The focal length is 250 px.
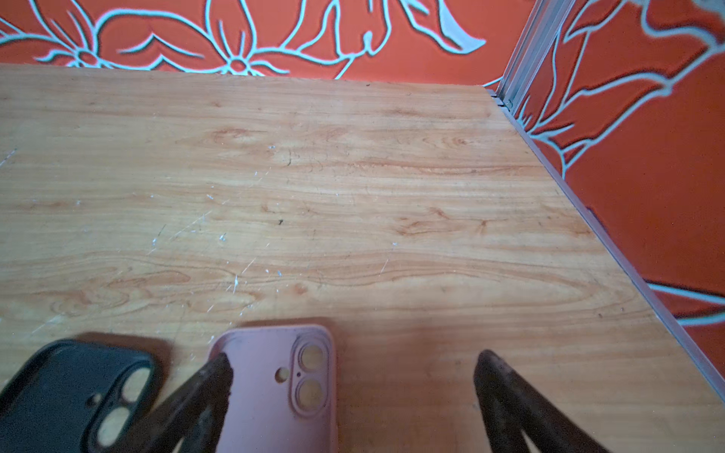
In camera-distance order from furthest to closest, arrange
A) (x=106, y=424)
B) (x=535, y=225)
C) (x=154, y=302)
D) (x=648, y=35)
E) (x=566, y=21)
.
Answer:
(x=566, y=21), (x=648, y=35), (x=535, y=225), (x=154, y=302), (x=106, y=424)

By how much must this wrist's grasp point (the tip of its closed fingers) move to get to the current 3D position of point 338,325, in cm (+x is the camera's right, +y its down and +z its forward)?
(-0.9, 1.6, 7.5)

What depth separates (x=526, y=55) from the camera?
40.0 centimetres

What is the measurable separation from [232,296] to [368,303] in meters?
0.10

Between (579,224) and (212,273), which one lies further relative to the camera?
(579,224)

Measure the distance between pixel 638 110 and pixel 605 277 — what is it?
19.2 cm

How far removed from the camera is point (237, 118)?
319 mm

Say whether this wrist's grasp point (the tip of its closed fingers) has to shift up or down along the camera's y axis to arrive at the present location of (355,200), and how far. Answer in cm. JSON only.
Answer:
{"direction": "up", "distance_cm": 6.7}

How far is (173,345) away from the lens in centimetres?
15.6

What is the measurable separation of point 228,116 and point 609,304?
1.356ft

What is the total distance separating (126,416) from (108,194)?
0.18 m

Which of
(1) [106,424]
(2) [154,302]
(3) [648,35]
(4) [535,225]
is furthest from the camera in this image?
(3) [648,35]

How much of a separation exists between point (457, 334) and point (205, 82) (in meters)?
0.44

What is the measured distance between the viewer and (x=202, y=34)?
15.19 inches

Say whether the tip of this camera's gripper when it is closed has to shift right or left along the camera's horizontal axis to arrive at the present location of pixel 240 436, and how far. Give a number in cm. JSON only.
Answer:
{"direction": "left", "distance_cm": 5.6}

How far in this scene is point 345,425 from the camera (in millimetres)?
136

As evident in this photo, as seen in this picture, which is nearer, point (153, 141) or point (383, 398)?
point (383, 398)

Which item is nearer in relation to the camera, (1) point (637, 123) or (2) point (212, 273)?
(2) point (212, 273)

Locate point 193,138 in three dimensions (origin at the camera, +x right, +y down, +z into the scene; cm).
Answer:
(-18.2, -8.6, 28.9)

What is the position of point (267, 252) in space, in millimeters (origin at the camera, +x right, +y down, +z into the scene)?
(-69, 25, 201)

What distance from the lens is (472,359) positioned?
0.527 ft

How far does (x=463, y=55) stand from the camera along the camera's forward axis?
1.361 feet

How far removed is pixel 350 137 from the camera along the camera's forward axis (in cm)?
30.6

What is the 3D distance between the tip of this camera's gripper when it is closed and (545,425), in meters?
0.06

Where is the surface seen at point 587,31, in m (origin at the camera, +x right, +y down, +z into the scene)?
(0.299, -0.225, 0.324)

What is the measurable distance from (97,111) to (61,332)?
0.910 ft

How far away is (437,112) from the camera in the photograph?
1.167ft
